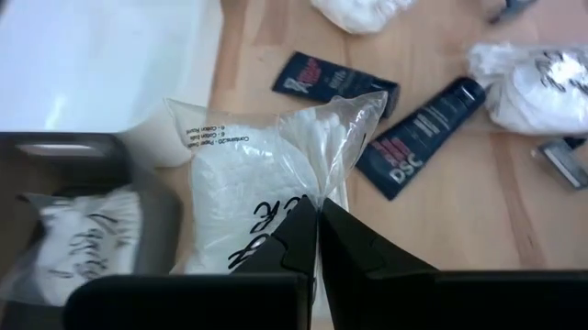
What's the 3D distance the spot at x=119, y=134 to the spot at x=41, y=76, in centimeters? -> around 14 centimeters
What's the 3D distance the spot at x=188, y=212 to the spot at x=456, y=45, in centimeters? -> around 27 centimeters
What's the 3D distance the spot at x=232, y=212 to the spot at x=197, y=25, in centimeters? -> around 17 centimeters
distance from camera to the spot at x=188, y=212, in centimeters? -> around 23 centimeters
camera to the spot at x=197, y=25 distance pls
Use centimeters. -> around 23 centimeters
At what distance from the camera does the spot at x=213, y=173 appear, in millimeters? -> around 131 millimeters
